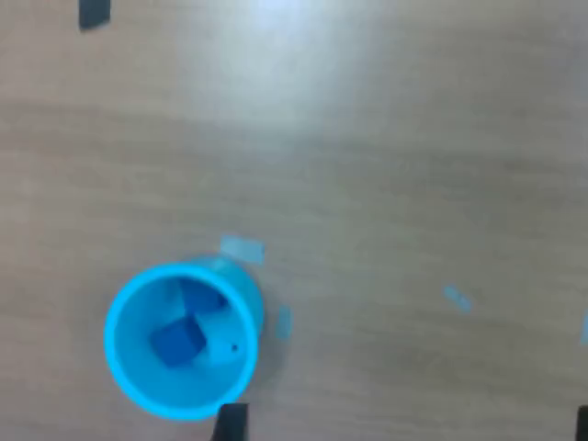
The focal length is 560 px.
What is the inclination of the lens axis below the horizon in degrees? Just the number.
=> 79
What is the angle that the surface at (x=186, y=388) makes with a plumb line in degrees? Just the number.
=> 0
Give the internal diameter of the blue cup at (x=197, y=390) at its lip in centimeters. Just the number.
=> 9.2
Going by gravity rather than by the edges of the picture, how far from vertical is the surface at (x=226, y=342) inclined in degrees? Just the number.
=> 86
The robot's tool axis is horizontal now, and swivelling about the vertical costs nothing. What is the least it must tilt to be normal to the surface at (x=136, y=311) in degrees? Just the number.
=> 6
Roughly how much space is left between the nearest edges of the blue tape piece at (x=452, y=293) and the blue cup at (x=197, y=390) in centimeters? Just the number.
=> 12.6
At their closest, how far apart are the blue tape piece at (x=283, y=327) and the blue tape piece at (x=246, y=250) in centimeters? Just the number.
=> 3.5
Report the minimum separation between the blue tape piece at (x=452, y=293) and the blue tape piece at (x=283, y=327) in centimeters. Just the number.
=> 11.2
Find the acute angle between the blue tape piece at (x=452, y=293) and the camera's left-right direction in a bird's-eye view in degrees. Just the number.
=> 41
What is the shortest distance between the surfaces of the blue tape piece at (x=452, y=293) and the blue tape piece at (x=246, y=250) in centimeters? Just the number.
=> 13.2
